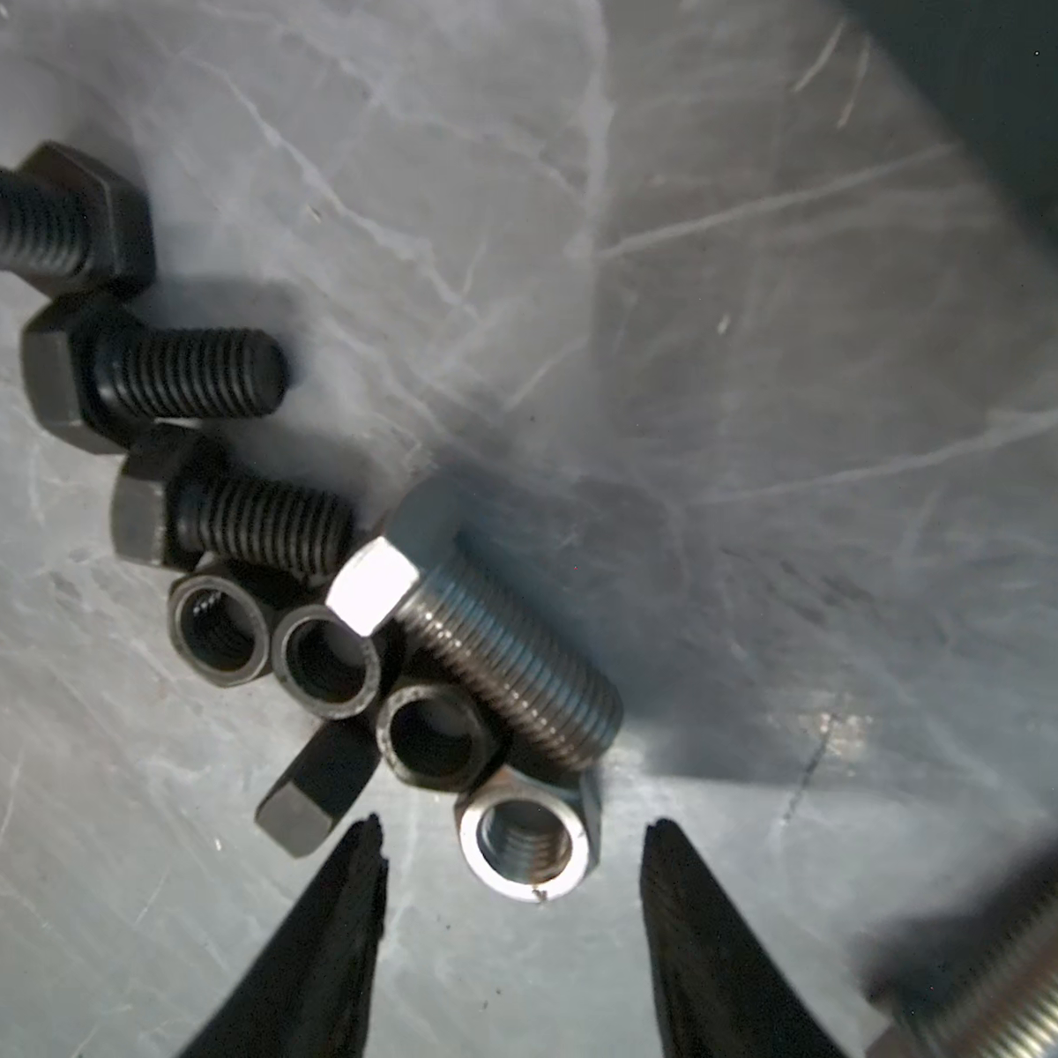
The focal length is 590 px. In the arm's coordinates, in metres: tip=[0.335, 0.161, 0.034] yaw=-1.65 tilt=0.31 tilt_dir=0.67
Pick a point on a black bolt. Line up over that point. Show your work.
Black bolt: pixel (111, 376)
Spot straight below the gripper: (520, 802)
Error right in the picture ≈ -0.062 m
Error up in the picture ≈ 0.069 m
Picture right, in the arm's axes = (cos(yaw), sin(yaw)) = (cos(-1.65), sin(-1.65)) = (-0.079, -0.997)
Picture up, in the arm's axes = (-sin(yaw), cos(yaw)) = (0.997, -0.079)
Move = error right × picture right + error up × picture up = -0.062 × (-0.079, -0.997) + 0.069 × (0.997, -0.079) = (0.074, 0.056) m
Target = tip + move = (0.335, 0.161) + (0.074, 0.056) = (0.409, 0.217) m
Length of the move = √(0.074² + 0.056²) = 0.093 m
Already lined up (within 0.02 m)? 0.093 ≥ 0.02, so no
